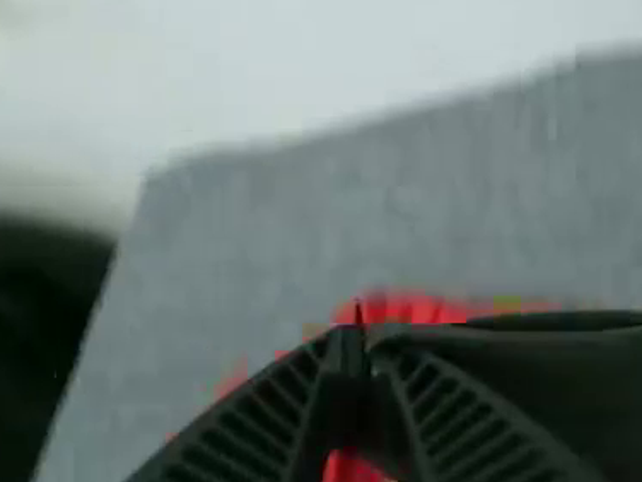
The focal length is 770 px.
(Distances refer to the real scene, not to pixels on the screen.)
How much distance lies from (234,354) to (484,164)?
20.8 centimetres

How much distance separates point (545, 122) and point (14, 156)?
48.0 centimetres

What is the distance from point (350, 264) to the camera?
1.694 feet

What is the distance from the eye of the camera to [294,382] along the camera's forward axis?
0.119 metres

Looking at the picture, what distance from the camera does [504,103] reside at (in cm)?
52.6

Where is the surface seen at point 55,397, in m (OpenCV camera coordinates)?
(-0.209, 0.124, 0.648)

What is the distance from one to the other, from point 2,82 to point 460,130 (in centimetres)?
36.8

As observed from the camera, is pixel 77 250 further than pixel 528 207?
Yes

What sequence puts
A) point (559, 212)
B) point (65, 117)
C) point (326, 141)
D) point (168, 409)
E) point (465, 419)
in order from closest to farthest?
point (465, 419), point (559, 212), point (168, 409), point (326, 141), point (65, 117)

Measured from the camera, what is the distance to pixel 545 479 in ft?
0.297

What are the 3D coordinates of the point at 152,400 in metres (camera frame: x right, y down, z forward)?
(-0.112, 0.107, 0.539)

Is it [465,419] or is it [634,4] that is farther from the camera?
[634,4]

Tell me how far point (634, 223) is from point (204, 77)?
0.334 m

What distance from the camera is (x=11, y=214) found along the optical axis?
2.688 feet

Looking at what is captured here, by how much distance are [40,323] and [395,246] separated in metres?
0.365

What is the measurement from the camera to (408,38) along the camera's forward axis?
51.5 cm

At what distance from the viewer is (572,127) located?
1.583ft

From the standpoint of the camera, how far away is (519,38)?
19.50 inches

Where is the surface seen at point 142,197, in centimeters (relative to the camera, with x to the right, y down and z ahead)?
(-15.4, -3.8, 69.2)

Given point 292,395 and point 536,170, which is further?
point 536,170

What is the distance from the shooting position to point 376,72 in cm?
54.8

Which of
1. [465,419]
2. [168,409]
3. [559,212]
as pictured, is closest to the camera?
[465,419]

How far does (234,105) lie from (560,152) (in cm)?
26.2
